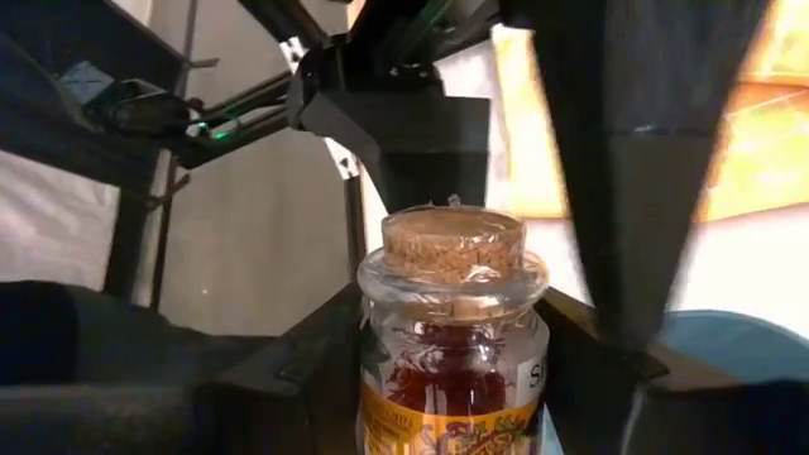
How long is a straight line from the fingertips to the spice jar at (453, 282)?
roughly 3.4 centimeters

